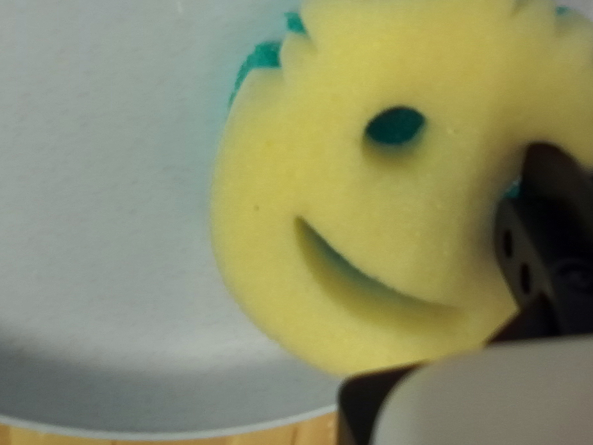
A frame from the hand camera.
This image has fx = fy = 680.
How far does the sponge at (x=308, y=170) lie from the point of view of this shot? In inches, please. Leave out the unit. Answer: 5.8
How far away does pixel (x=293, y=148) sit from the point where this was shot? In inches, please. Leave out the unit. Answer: 5.7
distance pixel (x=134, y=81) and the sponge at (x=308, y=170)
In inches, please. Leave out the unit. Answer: 2.1
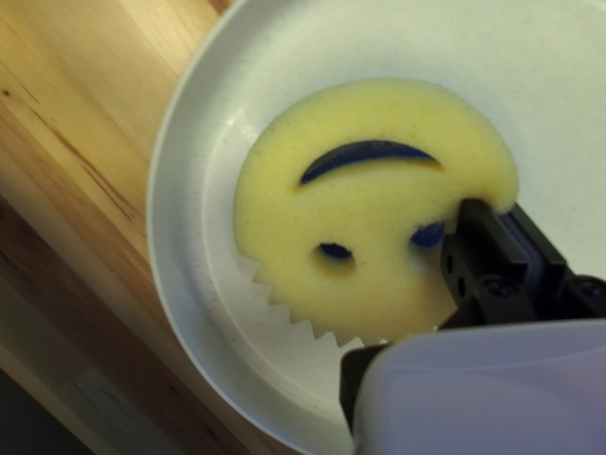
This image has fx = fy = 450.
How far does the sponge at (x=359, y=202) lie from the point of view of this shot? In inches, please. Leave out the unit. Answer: 6.1
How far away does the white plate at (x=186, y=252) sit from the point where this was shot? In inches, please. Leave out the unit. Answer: 8.0
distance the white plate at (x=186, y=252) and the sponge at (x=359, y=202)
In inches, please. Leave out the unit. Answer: 3.5
